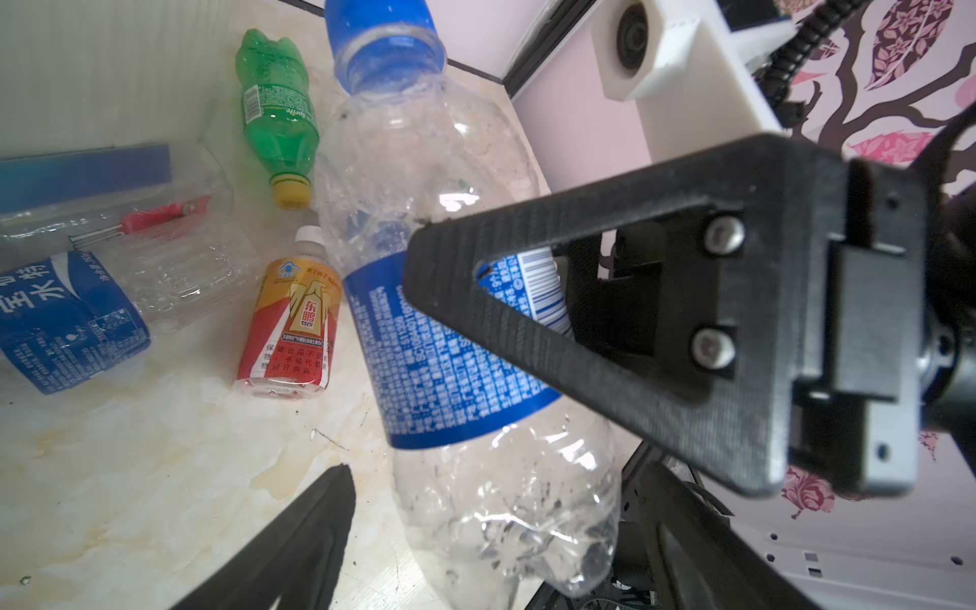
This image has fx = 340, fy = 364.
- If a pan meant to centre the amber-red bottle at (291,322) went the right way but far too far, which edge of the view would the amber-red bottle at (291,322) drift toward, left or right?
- right
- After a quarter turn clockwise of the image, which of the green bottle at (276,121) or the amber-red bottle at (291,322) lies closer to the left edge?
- the amber-red bottle
